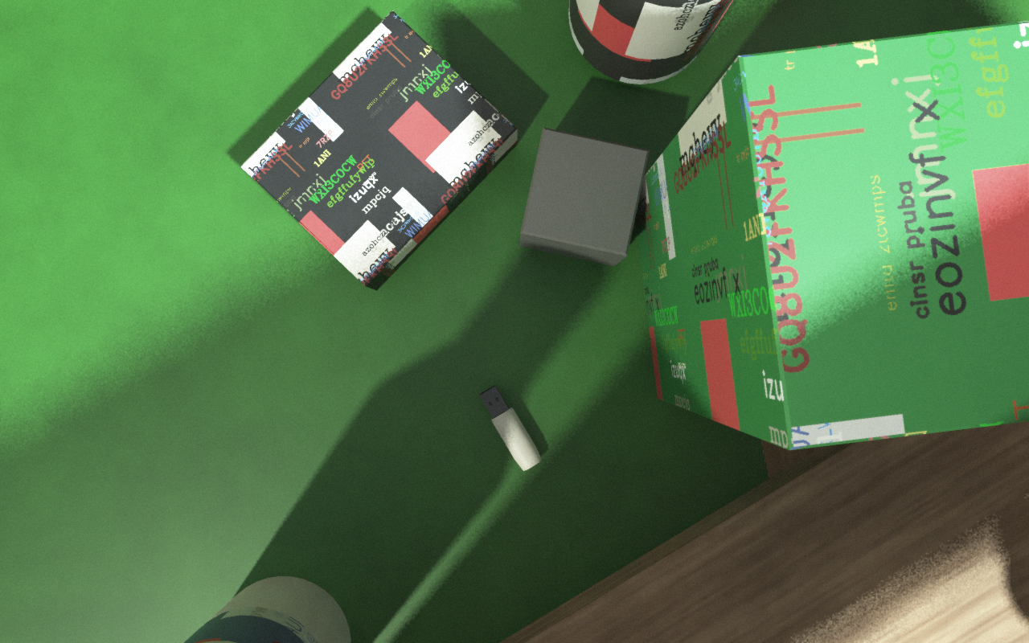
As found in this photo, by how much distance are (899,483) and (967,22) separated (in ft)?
0.683

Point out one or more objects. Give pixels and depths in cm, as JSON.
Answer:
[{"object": "block", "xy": [583, 197], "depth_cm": 30.5}]

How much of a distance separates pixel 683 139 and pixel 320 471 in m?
0.212

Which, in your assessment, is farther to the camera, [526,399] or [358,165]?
[526,399]

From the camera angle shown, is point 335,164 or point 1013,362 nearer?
point 1013,362

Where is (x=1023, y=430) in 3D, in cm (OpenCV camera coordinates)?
(21.4, 4.6, 32.7)

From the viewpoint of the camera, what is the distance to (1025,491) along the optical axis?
327 millimetres

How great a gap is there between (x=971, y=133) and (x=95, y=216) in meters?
0.338

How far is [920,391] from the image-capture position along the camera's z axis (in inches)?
7.04

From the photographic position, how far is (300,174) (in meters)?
0.320

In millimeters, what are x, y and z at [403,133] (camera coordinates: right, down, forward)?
(-46, -77, 321)

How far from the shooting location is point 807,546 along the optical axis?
326 millimetres

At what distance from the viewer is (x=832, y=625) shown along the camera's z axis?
32.5 cm

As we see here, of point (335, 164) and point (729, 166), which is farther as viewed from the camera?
point (335, 164)

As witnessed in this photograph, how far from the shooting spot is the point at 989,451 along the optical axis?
0.327 m

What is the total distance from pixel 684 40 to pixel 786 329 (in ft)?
0.529

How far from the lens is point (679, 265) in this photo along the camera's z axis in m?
0.269

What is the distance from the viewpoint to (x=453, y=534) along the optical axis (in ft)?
1.130
